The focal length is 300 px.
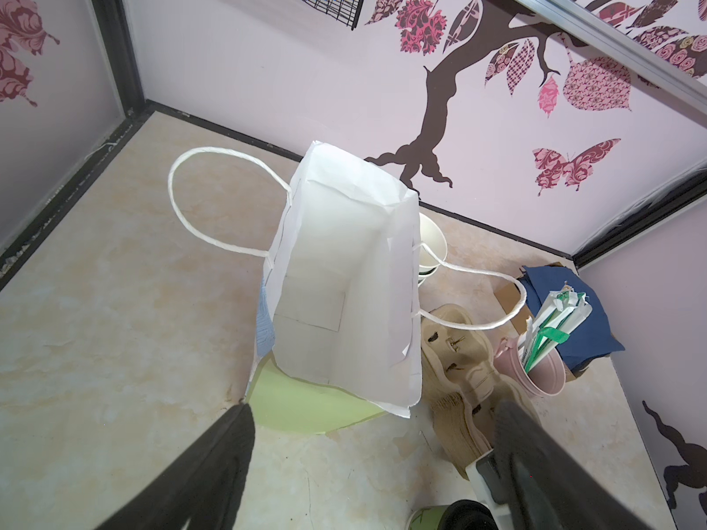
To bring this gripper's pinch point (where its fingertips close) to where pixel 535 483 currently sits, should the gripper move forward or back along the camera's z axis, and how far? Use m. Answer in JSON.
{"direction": "back", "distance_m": 0.023}

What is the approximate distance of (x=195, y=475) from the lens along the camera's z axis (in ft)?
0.231

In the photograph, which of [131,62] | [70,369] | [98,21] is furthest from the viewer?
[131,62]

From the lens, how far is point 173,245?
1.592ft

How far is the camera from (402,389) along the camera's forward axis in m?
0.224

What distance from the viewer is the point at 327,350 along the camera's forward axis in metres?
0.480

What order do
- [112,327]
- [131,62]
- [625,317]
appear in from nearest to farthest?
[112,327], [131,62], [625,317]

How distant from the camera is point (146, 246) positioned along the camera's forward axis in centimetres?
47.0

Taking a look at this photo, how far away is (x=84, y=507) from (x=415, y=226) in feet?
1.408

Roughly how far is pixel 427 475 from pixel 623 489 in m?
0.406

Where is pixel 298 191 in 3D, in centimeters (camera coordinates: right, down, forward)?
(-5.1, -6.6, 28.1)

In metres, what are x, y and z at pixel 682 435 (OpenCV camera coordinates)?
(0.691, 0.335, 0.593)

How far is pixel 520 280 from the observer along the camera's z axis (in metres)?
0.642

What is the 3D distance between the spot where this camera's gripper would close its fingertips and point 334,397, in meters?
0.137

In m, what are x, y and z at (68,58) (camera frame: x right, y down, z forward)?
(-0.435, -0.297, 0.469)

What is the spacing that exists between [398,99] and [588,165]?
485 mm

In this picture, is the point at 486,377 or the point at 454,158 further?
the point at 454,158

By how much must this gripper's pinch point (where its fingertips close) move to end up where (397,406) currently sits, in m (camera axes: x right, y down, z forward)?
(0.027, 0.047, 0.118)

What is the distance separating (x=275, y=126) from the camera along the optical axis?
2.125 ft

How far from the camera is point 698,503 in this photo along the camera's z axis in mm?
555

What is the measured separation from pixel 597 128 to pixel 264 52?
0.695 metres

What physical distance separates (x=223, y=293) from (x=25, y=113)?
35.1cm

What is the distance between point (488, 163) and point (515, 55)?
222 millimetres

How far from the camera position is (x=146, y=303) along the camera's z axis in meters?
0.434

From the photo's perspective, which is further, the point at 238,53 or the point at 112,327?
the point at 238,53

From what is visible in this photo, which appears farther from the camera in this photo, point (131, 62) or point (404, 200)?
point (131, 62)

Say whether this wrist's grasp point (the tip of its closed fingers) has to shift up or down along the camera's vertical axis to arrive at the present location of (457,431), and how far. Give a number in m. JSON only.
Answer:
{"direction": "down", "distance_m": 0.155}
